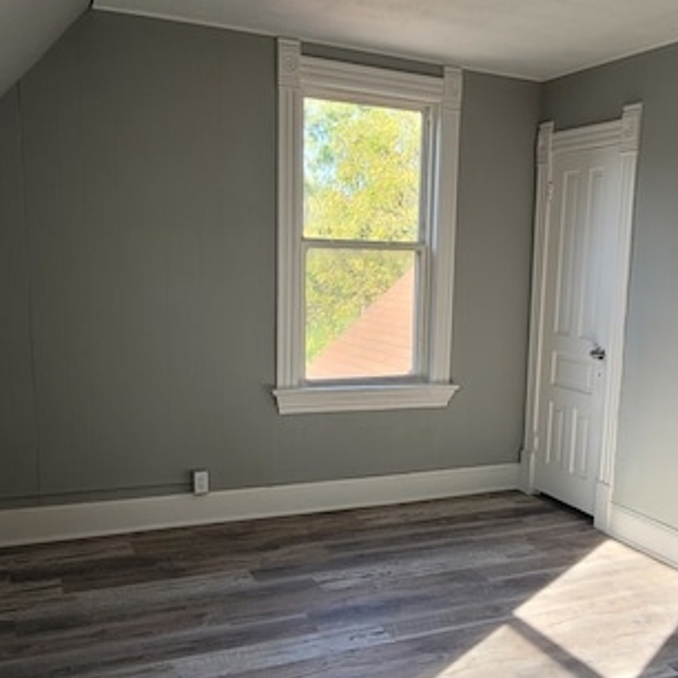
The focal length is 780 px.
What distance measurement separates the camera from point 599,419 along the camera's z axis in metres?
4.30

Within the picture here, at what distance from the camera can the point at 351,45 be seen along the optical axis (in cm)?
425

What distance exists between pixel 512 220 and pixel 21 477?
3.10 metres

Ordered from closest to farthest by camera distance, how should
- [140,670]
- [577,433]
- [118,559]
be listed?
1. [140,670]
2. [118,559]
3. [577,433]

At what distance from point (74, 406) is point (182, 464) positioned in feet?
2.04

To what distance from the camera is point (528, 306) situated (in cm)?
489

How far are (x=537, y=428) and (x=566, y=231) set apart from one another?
4.05ft

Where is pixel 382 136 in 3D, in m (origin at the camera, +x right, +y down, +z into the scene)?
(0.26, -1.13, 4.49)

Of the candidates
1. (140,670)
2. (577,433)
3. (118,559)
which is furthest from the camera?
(577,433)

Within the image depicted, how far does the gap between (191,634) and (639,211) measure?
2.96 m

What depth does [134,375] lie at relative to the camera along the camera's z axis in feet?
13.3

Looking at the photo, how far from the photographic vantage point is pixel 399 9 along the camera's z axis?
11.7ft

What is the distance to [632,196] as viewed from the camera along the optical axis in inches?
158

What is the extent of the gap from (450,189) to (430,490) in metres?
1.82

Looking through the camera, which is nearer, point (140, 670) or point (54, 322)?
point (140, 670)

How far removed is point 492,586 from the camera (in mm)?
3470

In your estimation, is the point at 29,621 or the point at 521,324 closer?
the point at 29,621

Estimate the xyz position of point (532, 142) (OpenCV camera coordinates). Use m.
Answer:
(1.20, -1.19, 4.79)

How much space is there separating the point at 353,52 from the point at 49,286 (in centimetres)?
199

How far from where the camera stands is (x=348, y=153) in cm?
441

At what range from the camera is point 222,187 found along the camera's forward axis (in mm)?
4136

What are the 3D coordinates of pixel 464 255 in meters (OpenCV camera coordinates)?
(0.76, -0.49, 4.69)

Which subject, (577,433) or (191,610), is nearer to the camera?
(191,610)
